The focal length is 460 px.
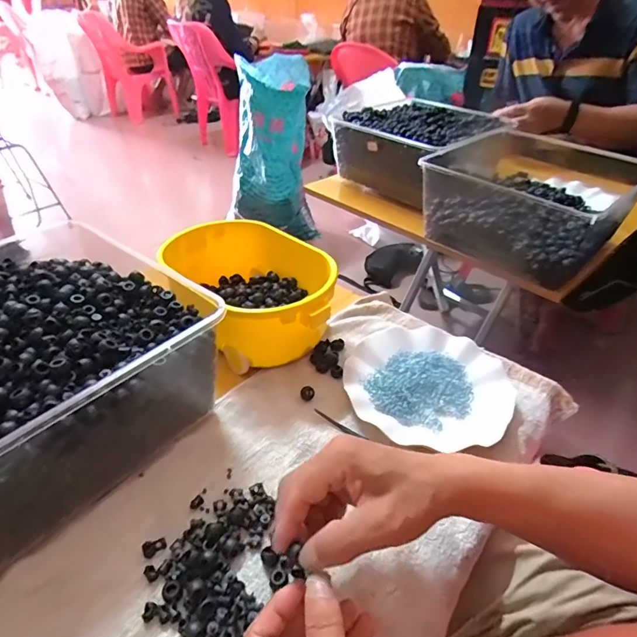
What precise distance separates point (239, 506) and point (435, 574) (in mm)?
174

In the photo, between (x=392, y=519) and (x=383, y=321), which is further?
(x=383, y=321)

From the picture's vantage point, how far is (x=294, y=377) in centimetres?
54.1

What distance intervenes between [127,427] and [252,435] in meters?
0.123

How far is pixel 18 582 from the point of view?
0.374 metres

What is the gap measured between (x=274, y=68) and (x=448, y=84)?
0.689 m

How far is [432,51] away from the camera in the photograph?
220.6cm

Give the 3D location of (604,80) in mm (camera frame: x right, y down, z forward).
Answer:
(776, -645, 1236)

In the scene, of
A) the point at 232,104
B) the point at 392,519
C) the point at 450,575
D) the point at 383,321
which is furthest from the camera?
the point at 232,104

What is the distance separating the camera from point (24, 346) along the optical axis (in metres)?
0.392

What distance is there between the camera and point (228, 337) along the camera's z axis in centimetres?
51.2

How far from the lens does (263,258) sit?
0.683 m

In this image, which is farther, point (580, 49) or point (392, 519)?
point (580, 49)

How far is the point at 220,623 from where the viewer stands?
1.092 feet

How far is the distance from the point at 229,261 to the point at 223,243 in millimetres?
27

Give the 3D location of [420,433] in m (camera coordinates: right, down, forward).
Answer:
(0.107, 0.120, 0.476)

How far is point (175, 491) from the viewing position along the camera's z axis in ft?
1.395

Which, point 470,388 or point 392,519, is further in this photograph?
point 470,388

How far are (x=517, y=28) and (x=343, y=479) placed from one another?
152.2 centimetres

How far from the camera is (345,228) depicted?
2043mm

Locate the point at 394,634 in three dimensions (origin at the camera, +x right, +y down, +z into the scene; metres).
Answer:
(0.058, 0.244, 0.352)

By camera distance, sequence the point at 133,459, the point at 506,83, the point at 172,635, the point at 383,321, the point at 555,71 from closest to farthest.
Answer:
the point at 172,635, the point at 133,459, the point at 383,321, the point at 555,71, the point at 506,83

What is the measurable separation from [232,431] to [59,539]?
0.571ft
